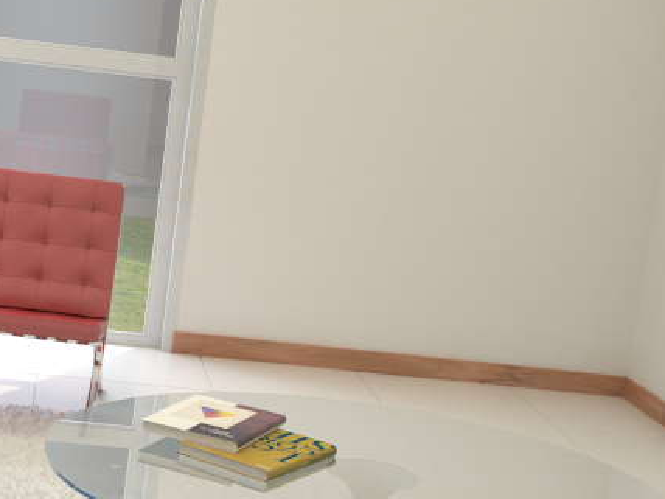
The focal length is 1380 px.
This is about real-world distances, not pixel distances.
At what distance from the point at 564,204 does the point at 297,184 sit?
1.20 meters

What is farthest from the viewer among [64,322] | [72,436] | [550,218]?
[550,218]

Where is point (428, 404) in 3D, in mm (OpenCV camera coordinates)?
(388, 638, 5749)

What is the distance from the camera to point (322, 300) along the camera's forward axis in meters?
6.09

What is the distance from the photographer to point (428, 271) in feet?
20.2

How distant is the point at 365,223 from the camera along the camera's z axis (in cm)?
607

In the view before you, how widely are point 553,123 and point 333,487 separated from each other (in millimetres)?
3305

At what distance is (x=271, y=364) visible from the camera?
606 centimetres

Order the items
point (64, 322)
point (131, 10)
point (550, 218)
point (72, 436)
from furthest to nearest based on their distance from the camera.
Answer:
1. point (550, 218)
2. point (131, 10)
3. point (64, 322)
4. point (72, 436)

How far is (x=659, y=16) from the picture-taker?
616 cm

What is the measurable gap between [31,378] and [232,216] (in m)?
1.20

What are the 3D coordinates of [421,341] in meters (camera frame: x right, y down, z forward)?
(0.39, 0.41, 6.21)

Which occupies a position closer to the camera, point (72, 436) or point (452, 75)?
point (72, 436)

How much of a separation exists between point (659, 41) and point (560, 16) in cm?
46

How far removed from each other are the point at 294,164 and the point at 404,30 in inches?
29.3

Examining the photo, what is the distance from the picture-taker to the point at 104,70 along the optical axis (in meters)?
5.82

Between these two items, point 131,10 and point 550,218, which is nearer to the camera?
point 131,10

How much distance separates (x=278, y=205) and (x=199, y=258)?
414 millimetres

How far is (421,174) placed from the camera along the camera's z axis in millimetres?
6081

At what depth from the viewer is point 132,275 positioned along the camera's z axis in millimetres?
5990

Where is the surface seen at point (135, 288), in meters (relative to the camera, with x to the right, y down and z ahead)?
(-0.86, 0.17, 6.00)

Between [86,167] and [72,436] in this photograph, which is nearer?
[72,436]

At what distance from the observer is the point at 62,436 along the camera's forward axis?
3.26 m
